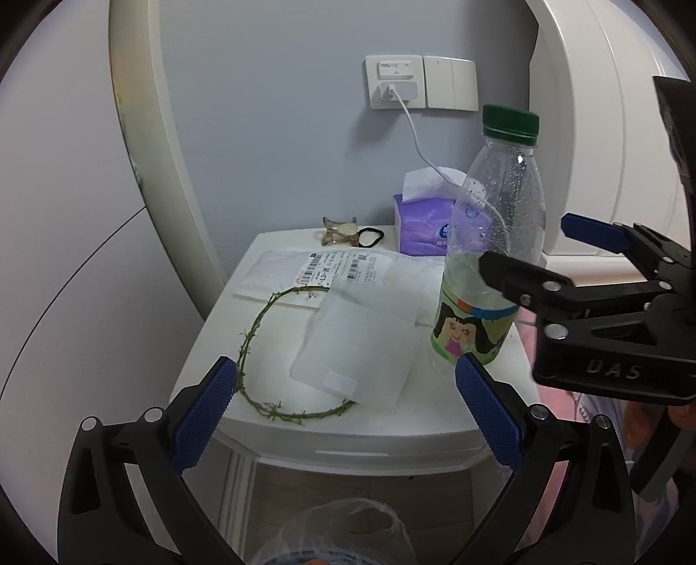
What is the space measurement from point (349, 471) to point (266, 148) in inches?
20.73

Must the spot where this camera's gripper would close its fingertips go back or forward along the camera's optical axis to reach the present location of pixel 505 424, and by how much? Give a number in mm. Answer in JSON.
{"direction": "back", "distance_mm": 68}

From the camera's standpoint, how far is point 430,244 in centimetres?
34.4

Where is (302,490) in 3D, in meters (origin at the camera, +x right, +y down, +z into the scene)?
(-0.117, 0.531, 0.539)

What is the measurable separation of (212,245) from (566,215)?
52.9 cm

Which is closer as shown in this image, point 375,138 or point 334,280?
point 334,280

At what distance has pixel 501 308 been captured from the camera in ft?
0.483

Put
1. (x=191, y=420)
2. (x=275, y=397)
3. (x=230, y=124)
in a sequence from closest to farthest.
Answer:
(x=191, y=420)
(x=275, y=397)
(x=230, y=124)

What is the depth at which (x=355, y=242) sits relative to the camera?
1.277 ft

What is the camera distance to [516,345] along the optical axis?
0.235 metres

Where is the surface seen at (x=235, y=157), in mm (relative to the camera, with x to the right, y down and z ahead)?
(-182, -201, 375)

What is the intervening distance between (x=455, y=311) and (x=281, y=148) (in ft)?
1.142

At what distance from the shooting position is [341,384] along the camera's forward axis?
0.219 meters

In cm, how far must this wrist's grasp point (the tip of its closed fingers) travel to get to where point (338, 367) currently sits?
10.9

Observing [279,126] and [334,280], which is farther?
[279,126]

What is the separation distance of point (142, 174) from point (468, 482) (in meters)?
0.968

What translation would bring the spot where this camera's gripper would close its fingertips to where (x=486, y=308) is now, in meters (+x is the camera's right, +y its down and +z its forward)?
(0.084, -0.019, 0.019)

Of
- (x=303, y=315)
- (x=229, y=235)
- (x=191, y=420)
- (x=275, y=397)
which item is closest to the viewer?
(x=191, y=420)

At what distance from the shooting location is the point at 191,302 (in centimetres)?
46.0

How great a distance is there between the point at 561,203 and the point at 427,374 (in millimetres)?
264

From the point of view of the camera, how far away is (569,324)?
0.062m

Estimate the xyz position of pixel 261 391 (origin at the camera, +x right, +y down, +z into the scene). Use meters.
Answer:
(-0.080, 0.099, 0.224)

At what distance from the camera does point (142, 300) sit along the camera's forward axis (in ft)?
1.086

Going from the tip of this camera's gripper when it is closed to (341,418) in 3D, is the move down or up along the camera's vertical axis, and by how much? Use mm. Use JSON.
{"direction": "down", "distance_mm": 75}

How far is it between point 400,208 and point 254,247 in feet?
0.789

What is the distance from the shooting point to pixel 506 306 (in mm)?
146

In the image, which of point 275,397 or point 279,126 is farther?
point 279,126
